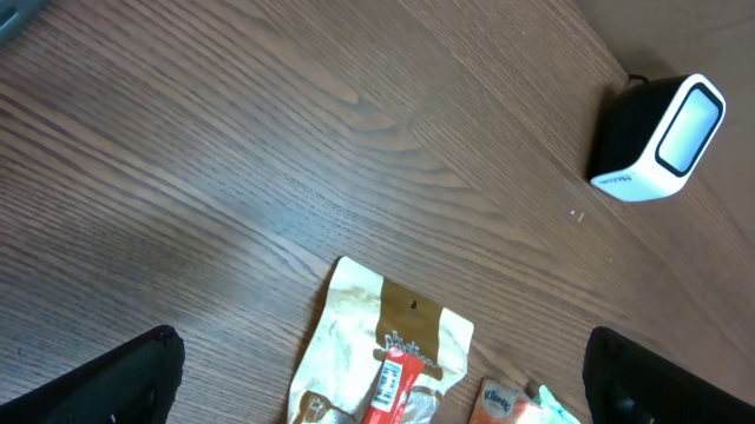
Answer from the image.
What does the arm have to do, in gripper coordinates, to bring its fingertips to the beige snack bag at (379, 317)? Right 0.1 cm / down 12.4 cm / forward 15.1 cm.
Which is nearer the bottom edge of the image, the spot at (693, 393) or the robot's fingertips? The spot at (693, 393).
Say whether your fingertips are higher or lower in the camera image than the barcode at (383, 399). Higher.
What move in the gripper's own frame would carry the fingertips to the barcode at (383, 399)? Right 0.4 cm / down 16.4 cm / forward 11.2 cm.
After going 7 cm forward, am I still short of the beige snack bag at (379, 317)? Yes.
